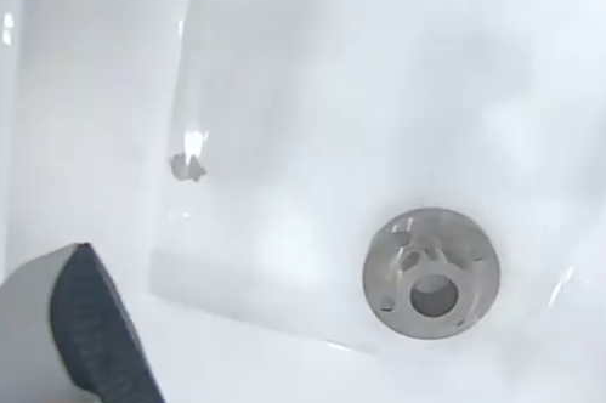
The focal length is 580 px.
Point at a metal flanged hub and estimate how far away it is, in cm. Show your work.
Location: (432, 270)
Opposite edges: (363, 273), (499, 273)
Size in the image = 499 - 363 = 136 px
Real size: about 5.5 cm
Distance from the camera = focal length * real size / size in the image = 580 * 5.5 / 136 = 23.5 cm
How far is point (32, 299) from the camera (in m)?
0.094
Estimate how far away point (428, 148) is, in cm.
22.3
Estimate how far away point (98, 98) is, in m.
0.212
